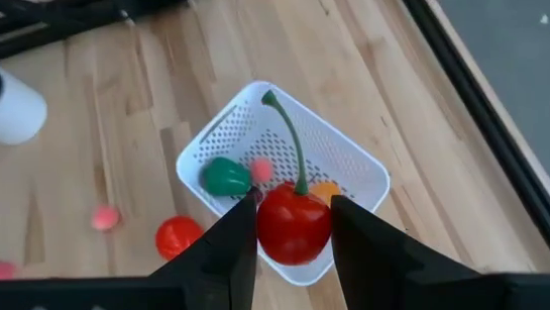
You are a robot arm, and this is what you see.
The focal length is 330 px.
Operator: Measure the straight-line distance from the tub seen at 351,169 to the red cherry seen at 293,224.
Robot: About 0.297 m.
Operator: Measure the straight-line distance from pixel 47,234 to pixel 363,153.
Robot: About 0.421 m.
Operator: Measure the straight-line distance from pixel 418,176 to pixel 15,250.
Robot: About 0.536 m.
